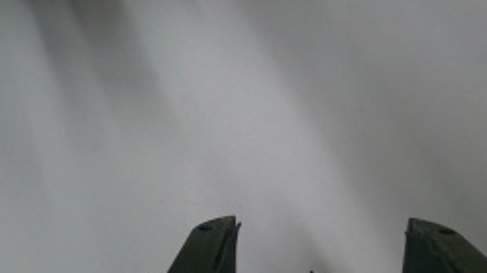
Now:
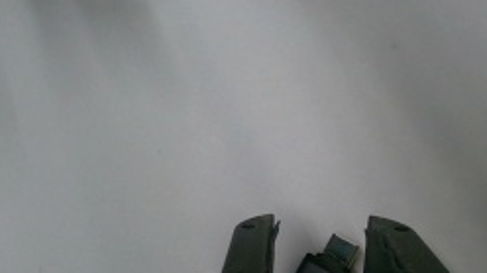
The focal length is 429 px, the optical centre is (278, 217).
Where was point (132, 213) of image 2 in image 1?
[138, 252]
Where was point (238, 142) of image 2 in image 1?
[231, 190]
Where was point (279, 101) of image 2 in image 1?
[267, 154]
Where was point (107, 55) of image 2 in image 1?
[118, 115]
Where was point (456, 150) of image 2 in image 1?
[418, 196]
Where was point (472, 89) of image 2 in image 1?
[431, 144]
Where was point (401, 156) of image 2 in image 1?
[371, 202]
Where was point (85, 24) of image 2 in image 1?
[99, 87]
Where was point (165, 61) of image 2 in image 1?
[169, 120]
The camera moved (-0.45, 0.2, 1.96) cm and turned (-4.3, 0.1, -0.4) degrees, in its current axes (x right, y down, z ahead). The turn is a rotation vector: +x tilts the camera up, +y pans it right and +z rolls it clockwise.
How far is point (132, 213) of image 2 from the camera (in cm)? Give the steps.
In image 1: (138, 252)
Lens distortion: small
Corrected for the turn = (138, 252) rotated by (4.3, -0.1, 0.4) degrees = (137, 219)
Disparity in y = 219 − 213 = 6 px, too small to triangulate
Depth by eye ≈ 12.9 cm
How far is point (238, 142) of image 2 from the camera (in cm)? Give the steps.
In image 1: (231, 190)
Lens distortion: small
Corrected for the turn = (231, 190) rotated by (4.3, -0.1, 0.4) degrees = (230, 157)
Disparity in y = 157 − 142 = 15 px
Pixels from centre = 157 − 217 = -60 px
Depth = (focal length × move down − pixels from centre × move ahead) / disparity = (429 × 0.2 − (-60) × 1.96) / 15 = (85.8 − (-117.6)) / 15 = 203.4 / 15 = 13.6 cm
